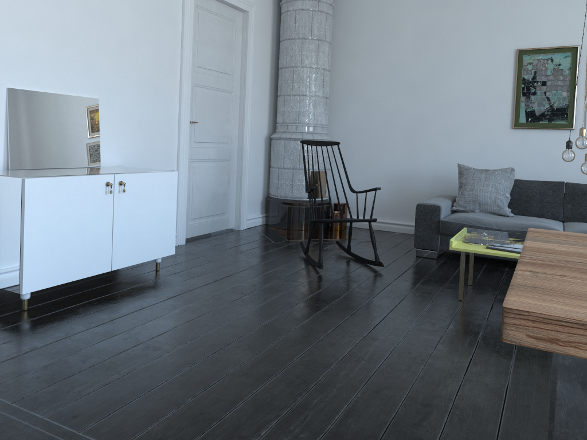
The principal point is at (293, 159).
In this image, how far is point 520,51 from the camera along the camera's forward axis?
16.9 ft

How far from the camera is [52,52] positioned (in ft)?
11.0

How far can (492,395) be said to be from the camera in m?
2.03

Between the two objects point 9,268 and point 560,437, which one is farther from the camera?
point 9,268

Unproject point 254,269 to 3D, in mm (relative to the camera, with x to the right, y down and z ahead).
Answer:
(-299, 835, 3838)

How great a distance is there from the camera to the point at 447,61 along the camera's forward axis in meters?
5.49

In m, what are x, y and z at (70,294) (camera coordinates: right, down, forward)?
(-1.35, 0.82, 3.06)

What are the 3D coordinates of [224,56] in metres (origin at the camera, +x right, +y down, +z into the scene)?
(-0.71, -1.06, 5.17)

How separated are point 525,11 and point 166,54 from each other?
360 centimetres

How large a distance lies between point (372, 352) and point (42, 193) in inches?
75.0

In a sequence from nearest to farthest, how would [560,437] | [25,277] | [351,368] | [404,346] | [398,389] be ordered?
[560,437] → [398,389] → [351,368] → [404,346] → [25,277]

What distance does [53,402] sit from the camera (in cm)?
183

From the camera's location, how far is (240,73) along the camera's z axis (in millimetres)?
5450

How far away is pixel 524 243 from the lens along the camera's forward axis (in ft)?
4.90

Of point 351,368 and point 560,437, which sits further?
point 351,368

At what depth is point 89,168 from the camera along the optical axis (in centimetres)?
630

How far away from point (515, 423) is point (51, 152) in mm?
3016

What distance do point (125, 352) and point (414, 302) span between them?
5.84 ft

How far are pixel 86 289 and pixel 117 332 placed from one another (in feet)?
2.61

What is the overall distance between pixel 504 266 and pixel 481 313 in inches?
56.1

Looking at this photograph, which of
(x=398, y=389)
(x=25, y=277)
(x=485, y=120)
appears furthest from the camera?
(x=485, y=120)

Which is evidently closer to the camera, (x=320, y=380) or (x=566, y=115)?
(x=320, y=380)

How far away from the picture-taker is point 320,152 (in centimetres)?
568
